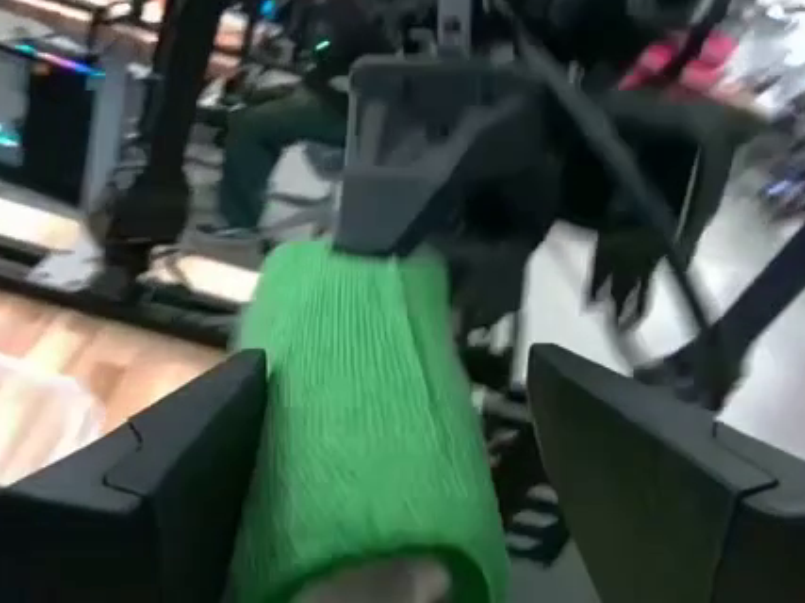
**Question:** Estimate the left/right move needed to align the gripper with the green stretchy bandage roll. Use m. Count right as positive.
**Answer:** -0.005

